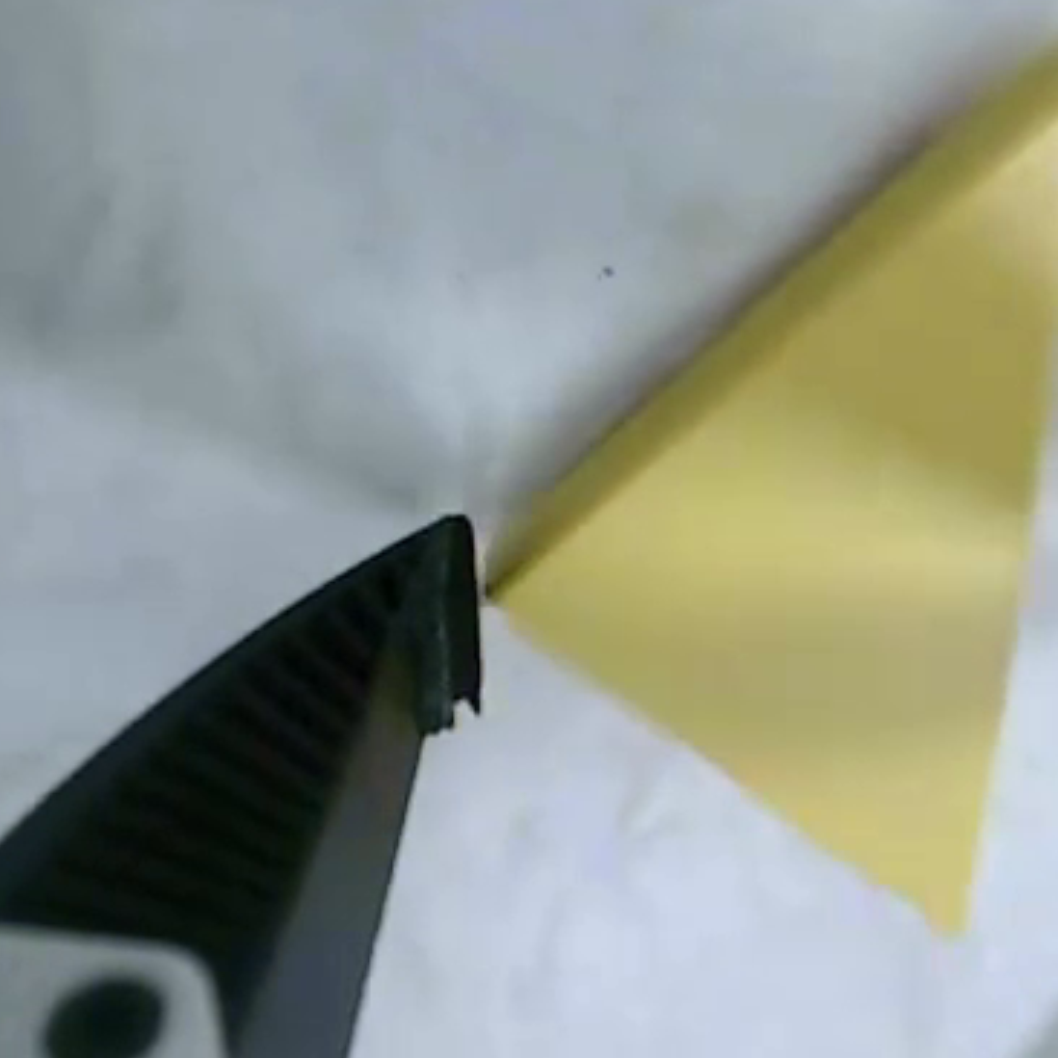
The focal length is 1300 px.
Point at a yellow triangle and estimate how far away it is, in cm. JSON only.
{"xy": [833, 553], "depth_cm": 12.1}
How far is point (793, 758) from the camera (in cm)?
13.6
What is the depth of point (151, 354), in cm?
11.5
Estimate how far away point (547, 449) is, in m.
0.12
